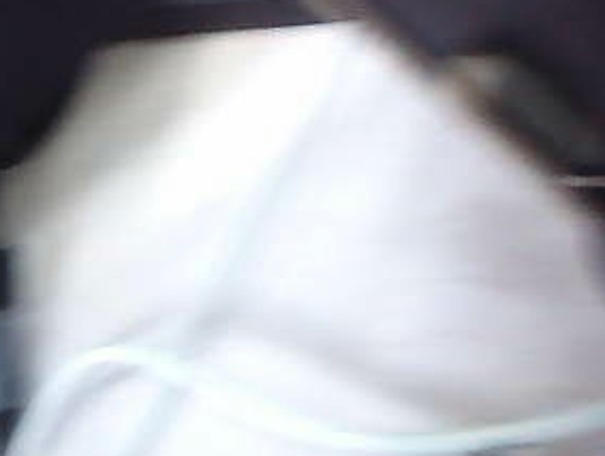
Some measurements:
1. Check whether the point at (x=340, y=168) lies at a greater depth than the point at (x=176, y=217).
no
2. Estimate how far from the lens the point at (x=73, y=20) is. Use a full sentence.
Measured from the camera, the point at (x=73, y=20) is 11.3 in away.
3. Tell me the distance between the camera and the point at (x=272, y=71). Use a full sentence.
The image puts the point at (x=272, y=71) at a depth of 12.6 in.
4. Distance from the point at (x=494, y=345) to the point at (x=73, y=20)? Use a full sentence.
A string stretched from the point at (x=73, y=20) to the point at (x=494, y=345) would measure 6.2 in.
